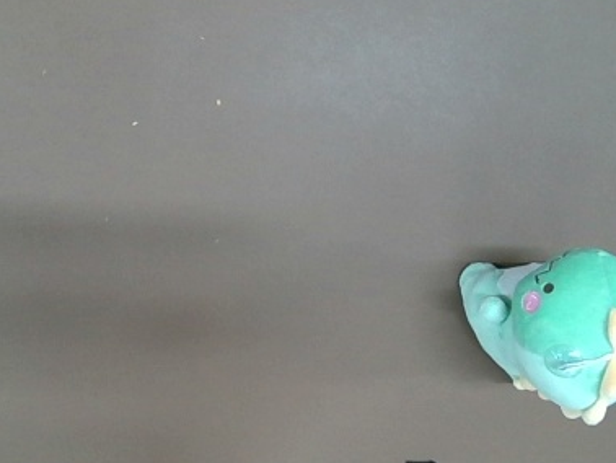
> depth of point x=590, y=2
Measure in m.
0.601 m
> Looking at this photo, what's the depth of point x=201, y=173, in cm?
60.9 cm
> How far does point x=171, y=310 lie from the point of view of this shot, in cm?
62.9 cm
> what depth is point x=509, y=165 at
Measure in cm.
62.1 cm
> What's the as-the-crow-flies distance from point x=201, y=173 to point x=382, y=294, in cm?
21.5 cm
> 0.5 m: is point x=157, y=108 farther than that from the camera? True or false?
true
